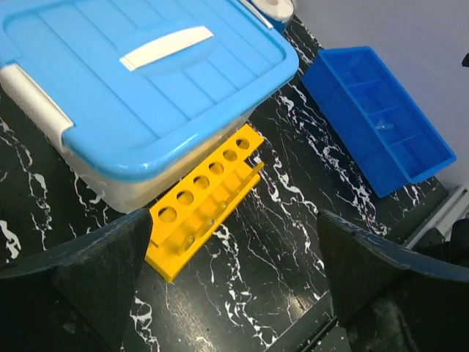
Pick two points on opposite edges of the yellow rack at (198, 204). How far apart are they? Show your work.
Physical size ≈ 24.5 cm
Edge pixels: (146, 261), (257, 134)
Apparent size = √((257 − 146)² + (261 − 134)²) = 169 px
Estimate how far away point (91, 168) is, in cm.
25.2
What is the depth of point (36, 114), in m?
0.256
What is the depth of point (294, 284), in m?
0.456
